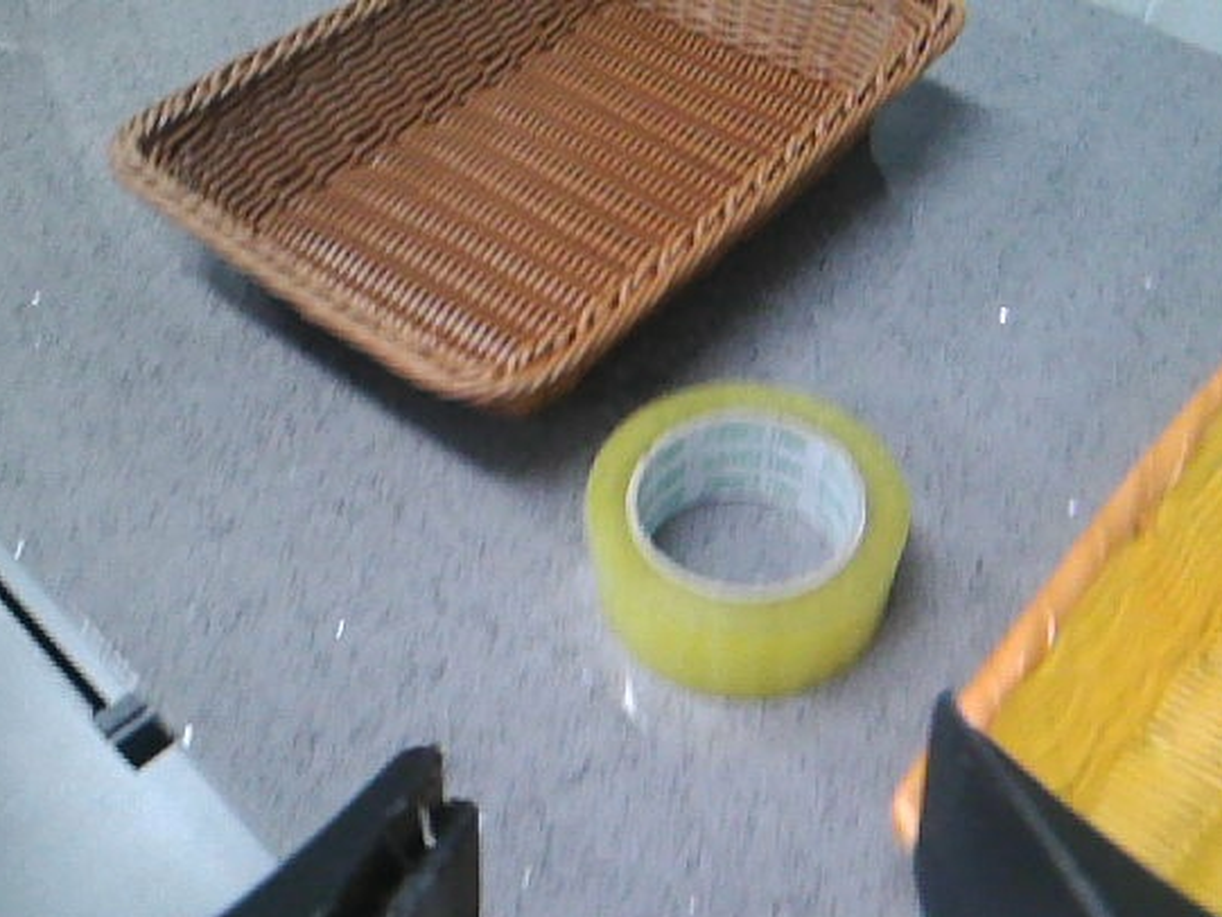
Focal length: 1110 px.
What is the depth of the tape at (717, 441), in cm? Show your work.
Physical size ≈ 10.6 cm
Edges: (588, 539), (904, 539)
Size in the image = 904 − 588 = 316 px
Depth = focal length × physical size / size in the image = 1110 × 10.6 / 316 = 37.2 cm
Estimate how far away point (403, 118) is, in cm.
56.0
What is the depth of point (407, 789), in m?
0.100
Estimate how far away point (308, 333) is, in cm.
49.5
